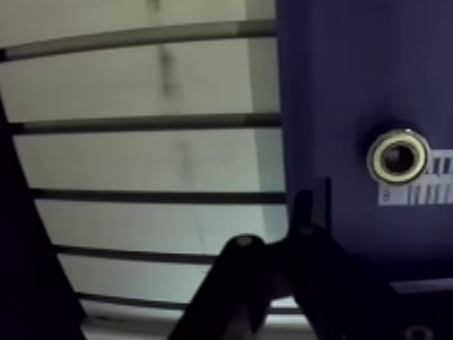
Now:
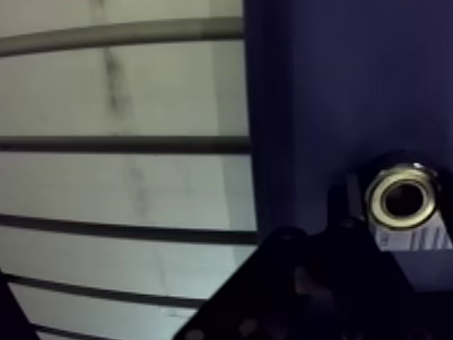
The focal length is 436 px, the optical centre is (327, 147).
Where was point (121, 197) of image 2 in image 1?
[169, 167]
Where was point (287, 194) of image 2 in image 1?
[307, 158]
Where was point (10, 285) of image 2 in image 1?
[59, 256]
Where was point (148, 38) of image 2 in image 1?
[195, 37]
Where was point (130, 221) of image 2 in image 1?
[175, 188]
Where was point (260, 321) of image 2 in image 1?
on the gripper
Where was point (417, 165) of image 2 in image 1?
[408, 130]
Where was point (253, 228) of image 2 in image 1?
[282, 189]
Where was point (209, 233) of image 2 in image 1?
[242, 195]
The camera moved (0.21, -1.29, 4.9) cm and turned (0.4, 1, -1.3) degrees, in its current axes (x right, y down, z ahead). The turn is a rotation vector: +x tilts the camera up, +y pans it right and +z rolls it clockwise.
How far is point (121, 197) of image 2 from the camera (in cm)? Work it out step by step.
Match in image 1: (169, 167)
Lens distortion: too large to triangulate
Depth by eye ≈ 19.2 cm
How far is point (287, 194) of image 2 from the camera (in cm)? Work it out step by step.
Match in image 1: (307, 158)
Lens distortion: small
With the camera's turn undone = (307, 158) rotated by (-0.4, -1, 1.3) degrees = (299, 161)
Parallax in y = 161 - 194 = -33 px
Pixels from centre = 161 - 147 = 14 px
Depth = (focal length · move down - pixels from centre · move ahead) / parallax = (436 · (-1.29) - 14 · 4.9) / (-33) = (-562.44 - 68.6) / (-33) = -631.04 / (-33) = 19.1 cm
